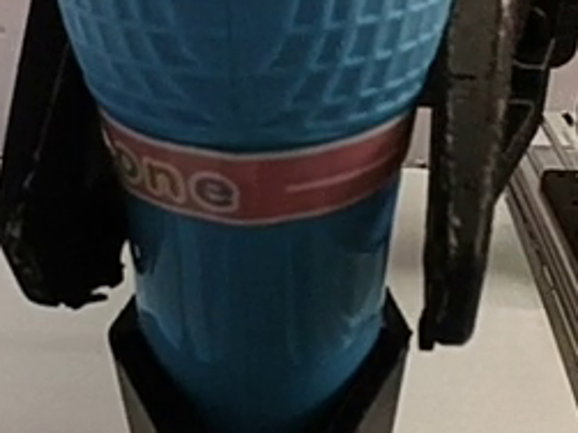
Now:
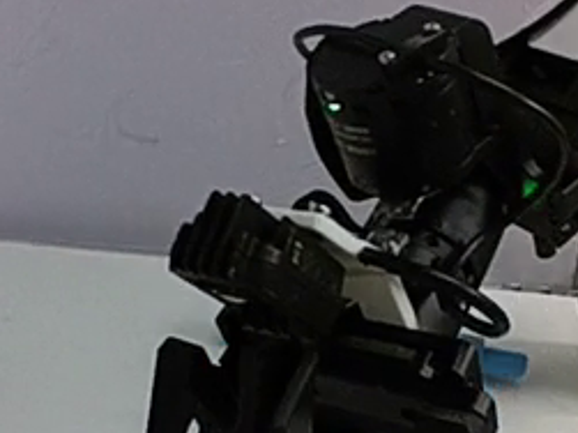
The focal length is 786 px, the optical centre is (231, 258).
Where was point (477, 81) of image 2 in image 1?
moved
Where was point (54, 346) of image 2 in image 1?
out of view
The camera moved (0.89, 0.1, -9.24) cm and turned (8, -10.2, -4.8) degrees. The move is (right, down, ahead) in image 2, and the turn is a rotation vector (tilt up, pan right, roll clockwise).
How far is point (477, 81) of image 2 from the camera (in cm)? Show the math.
Same point in image 1: it moved, so can't triangulate
Estimated depth ≈ 27.8 cm
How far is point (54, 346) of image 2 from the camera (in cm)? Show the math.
Same point in image 1: out of view, so can't triangulate
Estimated depth ≈ 65.2 cm
